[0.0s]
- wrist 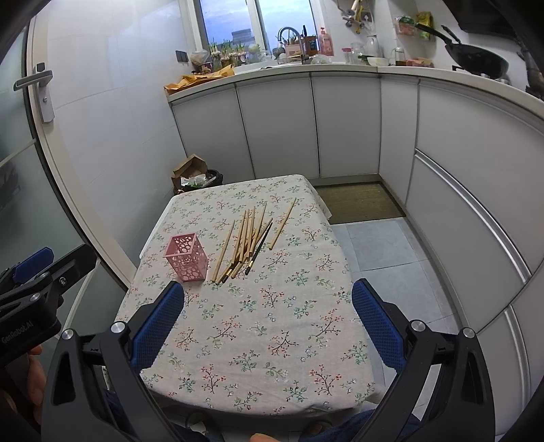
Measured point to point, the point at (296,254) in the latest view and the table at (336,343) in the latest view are 0.25 m apart.
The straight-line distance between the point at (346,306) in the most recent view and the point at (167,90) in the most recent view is 1.31 m.
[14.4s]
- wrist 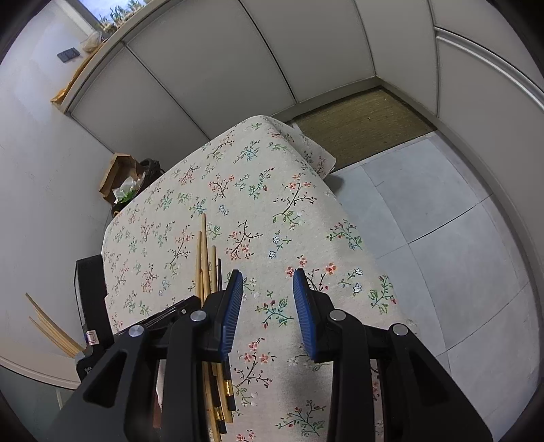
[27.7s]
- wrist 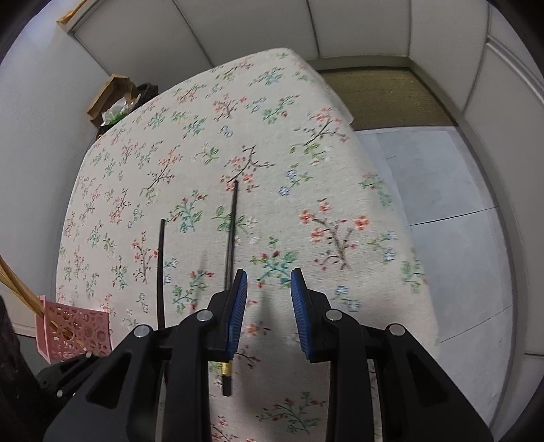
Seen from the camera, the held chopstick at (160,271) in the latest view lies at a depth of 0.19 m.
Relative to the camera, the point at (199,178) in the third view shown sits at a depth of 0.22 m.
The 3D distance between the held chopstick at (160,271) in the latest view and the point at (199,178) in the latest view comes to 0.11 m.
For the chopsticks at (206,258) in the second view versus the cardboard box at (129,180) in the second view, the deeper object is the cardboard box.
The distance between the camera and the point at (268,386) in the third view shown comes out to 0.13 m.
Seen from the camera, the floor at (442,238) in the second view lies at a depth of 0.40 m.
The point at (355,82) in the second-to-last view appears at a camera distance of 0.70 m.
